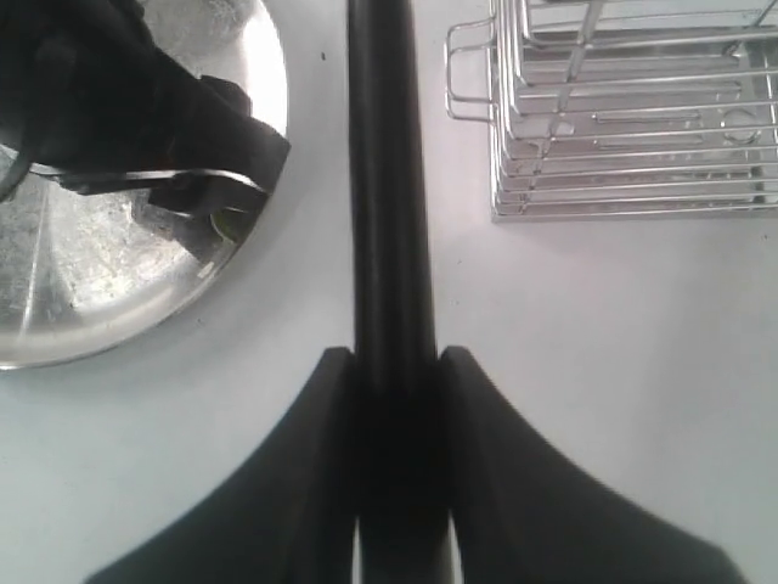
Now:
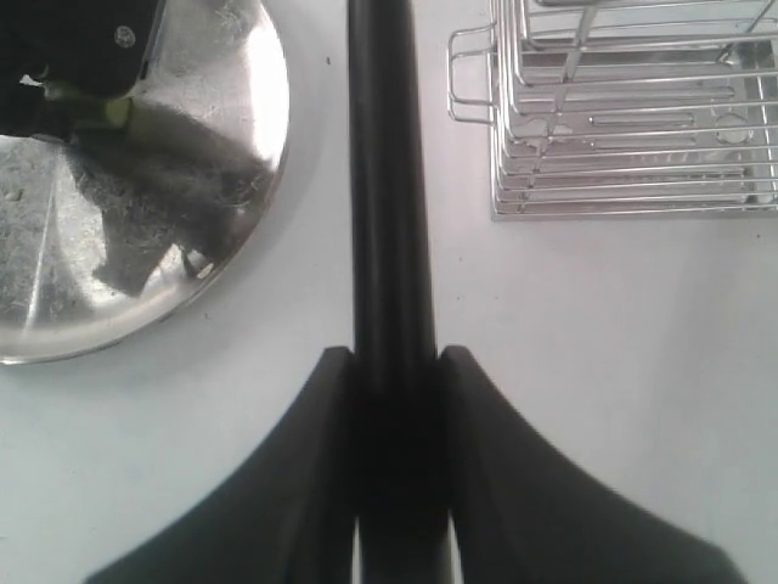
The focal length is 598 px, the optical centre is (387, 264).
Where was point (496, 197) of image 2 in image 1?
[497, 198]
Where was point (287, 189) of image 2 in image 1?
[285, 188]
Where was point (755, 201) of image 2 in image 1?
[763, 201]
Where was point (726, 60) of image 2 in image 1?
[733, 53]
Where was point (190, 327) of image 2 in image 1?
[187, 330]
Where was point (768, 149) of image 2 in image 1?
[777, 148]
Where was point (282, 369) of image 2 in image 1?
[281, 372]
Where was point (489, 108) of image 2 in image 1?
[488, 106]
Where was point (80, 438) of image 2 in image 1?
[79, 442]
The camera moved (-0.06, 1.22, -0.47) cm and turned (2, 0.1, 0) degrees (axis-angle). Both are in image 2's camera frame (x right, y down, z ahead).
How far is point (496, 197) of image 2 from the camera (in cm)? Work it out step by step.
In image 1: (497, 198)
Lens distortion: small
With the camera's turn undone = (497, 198) rotated by (-2, -0.1, 0) degrees = (496, 219)
Disparity in y = 219 - 197 = 22 px
Pixels from centre = 219 - 264 = -45 px
Depth = (focal length * move down - pixels from centre * move ahead) / disparity = (598 * 1.22 - (-45) * (-0.47)) / 22 = (729.56 - 21.15) / 22 = 708.41 / 22 = 32.2 cm
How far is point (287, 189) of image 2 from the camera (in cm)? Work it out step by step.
In image 1: (285, 188)
Lens distortion: small
With the camera's turn undone = (285, 188) rotated by (-2, -0.1, 0) degrees = (284, 209)
Disparity in y = 209 - 189 = 20 px
Pixels from centre = 209 - 264 = -55 px
Depth = (focal length * move down - pixels from centre * move ahead) / disparity = (598 * 1.22 - (-55) * (-0.47)) / 20 = (729.56 - 25.85) / 20 = 703.71 / 20 = 35.2 cm
